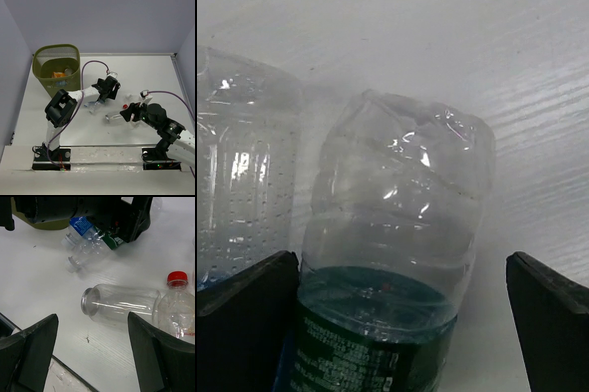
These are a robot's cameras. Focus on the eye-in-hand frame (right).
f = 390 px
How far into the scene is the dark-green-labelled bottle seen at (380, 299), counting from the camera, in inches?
4.9in.

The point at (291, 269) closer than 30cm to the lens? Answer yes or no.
Yes.

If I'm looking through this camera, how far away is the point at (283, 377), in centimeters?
12.8cm.

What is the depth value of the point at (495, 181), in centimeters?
17.3cm.

